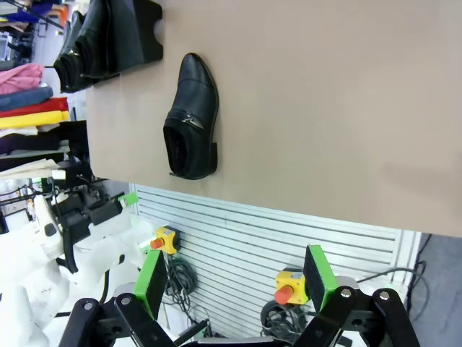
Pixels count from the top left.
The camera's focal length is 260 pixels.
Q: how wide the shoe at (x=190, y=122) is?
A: 9.9 centimeters
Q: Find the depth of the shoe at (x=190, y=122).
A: 49.6 centimeters
